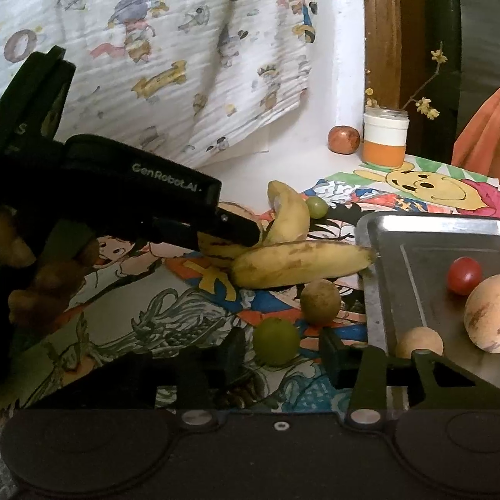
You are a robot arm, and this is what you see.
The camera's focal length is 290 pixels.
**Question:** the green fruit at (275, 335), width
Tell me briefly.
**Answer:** 2.5 cm

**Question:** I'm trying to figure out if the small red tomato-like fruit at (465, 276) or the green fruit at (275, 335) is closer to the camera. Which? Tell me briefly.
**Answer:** The green fruit is closer to the camera.

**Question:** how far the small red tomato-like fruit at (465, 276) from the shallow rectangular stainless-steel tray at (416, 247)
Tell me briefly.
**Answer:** It comes to 7.3 cm.

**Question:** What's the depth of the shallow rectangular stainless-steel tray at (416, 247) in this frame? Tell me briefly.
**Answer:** Close to 25.2 cm.

